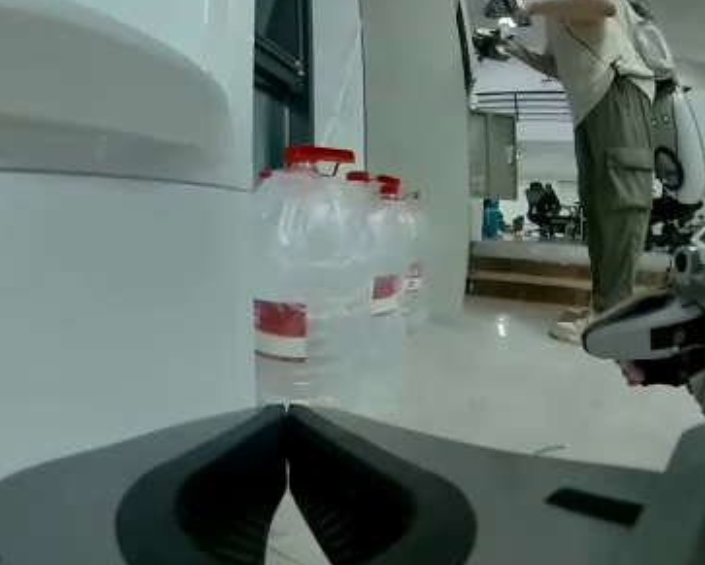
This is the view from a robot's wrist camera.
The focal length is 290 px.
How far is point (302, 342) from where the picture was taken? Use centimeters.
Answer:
~45.9 cm
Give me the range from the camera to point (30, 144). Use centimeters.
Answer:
~5.9 cm
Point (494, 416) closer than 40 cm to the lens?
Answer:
no
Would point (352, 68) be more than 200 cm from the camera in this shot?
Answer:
no
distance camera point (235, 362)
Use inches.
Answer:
~8.0 in
